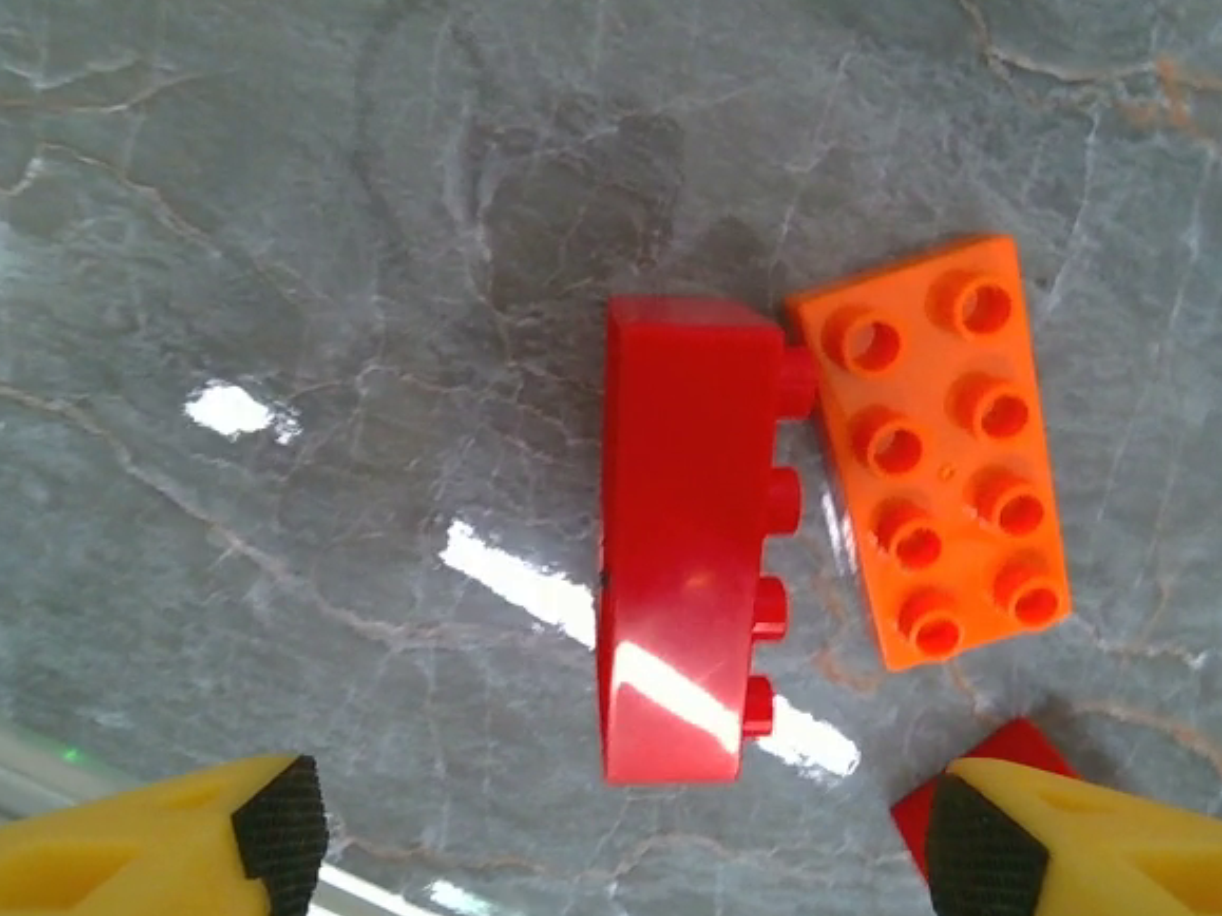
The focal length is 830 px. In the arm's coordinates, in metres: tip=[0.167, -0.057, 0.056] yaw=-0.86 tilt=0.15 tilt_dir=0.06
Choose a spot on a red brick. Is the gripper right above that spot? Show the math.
Red brick: pixel (678, 541)
Spot straight below the gripper: (612, 704)
Error right in the picture ≈ 0.009 m
Error up in the picture ≈ 0.023 m
Picture right, in the arm's axes = (cos(yaw), sin(yaw)) = (cos(-0.86), sin(-0.86)) = (0.652, -0.758)
Picture up, in the arm's axes = (-sin(yaw), cos(yaw)) = (0.758, 0.652)
Move = error right × picture right + error up × picture up = 0.009 × (0.652, -0.758) + 0.023 × (0.758, 0.652) = (0.023, 0.008) m
Target = tip + move = (0.167, -0.057) + (0.023, 0.008) = (0.190, -0.049) m
Length of the move = √(0.023² + 0.008²) = 0.024 m
Lined up (within 0.02 m)? 0.024 ≥ 0.02, so no
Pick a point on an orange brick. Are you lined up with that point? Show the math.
Orange brick: pixel (938, 478)
Spot straight below the gripper: (612, 704)
Error right in the picture ≈ 0.052 m
Error up in the picture ≈ 0.022 m
Picture right, in the arm's axes = (cos(yaw), sin(yaw)) = (cos(-0.86), sin(-0.86)) = (0.652, -0.758)
Picture up, in the arm's axes = (-sin(yaw), cos(yaw)) = (0.758, 0.652)
Move = error right × picture right + error up × picture up = 0.052 × (0.652, -0.758) + 0.022 × (0.758, 0.652) = (0.051, -0.025) m
Target = tip + move = (0.167, -0.057) + (0.051, -0.025) = (0.218, -0.082) m
Length of the move = √(0.051² + (-0.025)²) = 0.057 m
Lined up (within 0.02 m)? 0.057 ≥ 0.02, so no
